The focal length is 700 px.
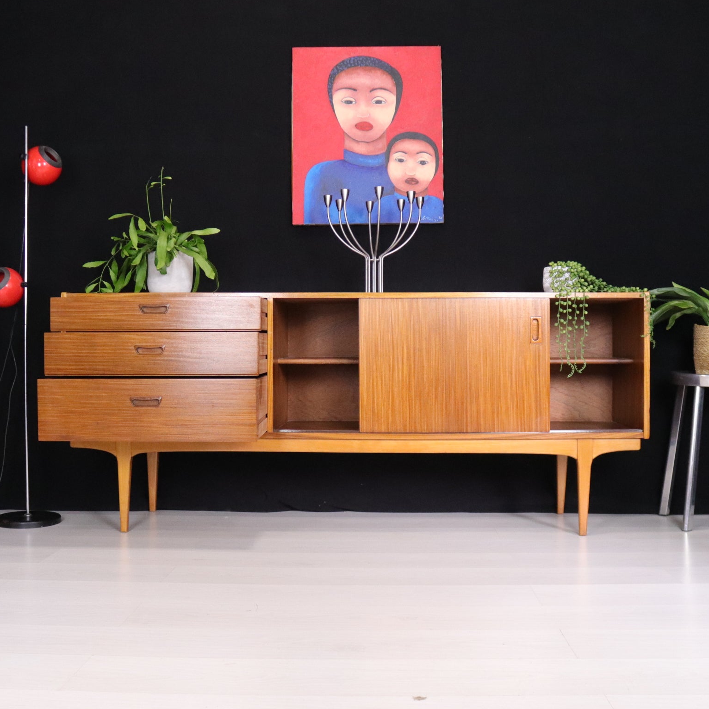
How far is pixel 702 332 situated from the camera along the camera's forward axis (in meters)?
2.47

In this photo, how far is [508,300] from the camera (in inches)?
92.5

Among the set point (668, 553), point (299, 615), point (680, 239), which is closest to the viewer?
point (299, 615)

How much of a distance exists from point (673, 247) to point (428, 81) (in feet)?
3.83

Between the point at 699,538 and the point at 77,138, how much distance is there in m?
2.79

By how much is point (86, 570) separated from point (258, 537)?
1.94 ft

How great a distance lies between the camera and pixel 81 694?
1279 millimetres

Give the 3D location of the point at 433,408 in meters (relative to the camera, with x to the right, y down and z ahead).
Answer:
(0.27, 0.18, 2.36)

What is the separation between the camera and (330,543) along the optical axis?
2339 millimetres

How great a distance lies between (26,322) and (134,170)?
2.44ft

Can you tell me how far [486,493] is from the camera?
9.14 feet

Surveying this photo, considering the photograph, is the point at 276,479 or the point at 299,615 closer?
the point at 299,615

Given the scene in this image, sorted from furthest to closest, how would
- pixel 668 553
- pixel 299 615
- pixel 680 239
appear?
pixel 680 239
pixel 668 553
pixel 299 615

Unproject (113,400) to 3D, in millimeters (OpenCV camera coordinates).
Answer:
(-773, 146, 2252)

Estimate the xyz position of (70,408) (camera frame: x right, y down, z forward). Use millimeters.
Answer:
(-919, 174, 2267)

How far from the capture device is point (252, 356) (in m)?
2.26

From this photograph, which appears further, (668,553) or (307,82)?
(307,82)

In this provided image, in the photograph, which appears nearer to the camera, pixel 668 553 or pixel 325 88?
pixel 668 553

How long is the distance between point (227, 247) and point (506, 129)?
121 cm

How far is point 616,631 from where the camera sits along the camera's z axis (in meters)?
1.56

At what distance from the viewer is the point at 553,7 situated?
2762 mm

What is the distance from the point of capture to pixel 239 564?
210 cm

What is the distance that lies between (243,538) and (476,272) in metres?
1.35
